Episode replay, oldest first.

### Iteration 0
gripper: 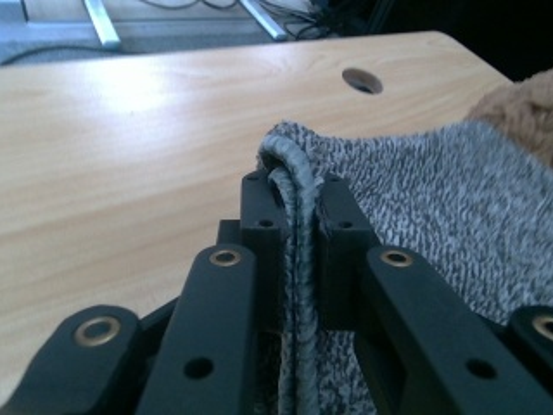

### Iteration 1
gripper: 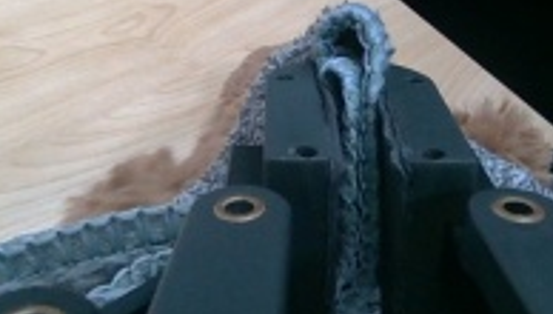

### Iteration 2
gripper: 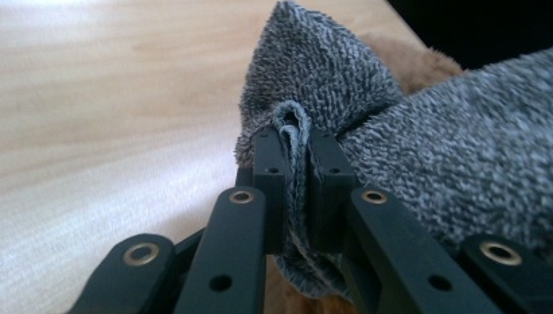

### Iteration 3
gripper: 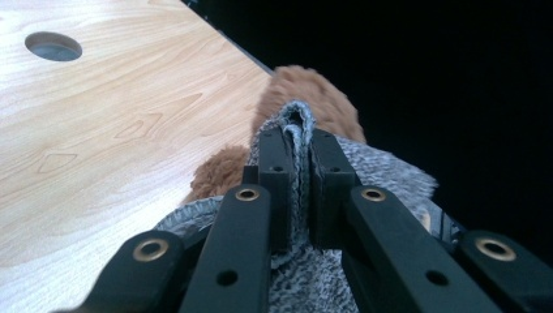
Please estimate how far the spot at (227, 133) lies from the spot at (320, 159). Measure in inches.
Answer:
Straight line: 10.9 inches.
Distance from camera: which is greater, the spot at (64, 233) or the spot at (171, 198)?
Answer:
The spot at (171, 198).
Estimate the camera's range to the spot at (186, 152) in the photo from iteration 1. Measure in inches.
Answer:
Estimated at 12.3 inches.
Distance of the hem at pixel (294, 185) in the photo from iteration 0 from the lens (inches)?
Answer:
Maybe 4.0 inches.
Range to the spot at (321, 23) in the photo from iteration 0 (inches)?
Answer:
Roughly 79.6 inches.
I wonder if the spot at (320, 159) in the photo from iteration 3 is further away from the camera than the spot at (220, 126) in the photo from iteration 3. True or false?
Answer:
false
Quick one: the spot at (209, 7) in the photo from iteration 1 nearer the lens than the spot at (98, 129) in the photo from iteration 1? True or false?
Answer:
false
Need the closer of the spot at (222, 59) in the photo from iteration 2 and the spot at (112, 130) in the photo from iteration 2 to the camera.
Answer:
Pretty sure it's the spot at (112, 130) in the photo from iteration 2.
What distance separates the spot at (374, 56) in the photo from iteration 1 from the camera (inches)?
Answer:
Close to 4.2 inches.
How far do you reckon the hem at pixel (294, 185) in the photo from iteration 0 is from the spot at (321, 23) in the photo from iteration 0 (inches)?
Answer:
Just about 85.5 inches.
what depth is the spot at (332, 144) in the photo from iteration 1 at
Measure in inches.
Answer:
I'd say 3.5 inches.
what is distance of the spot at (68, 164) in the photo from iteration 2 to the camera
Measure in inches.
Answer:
Its depth is about 6.3 inches.
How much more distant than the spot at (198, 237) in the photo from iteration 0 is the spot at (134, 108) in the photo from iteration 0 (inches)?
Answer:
It's 2.5 inches deeper.
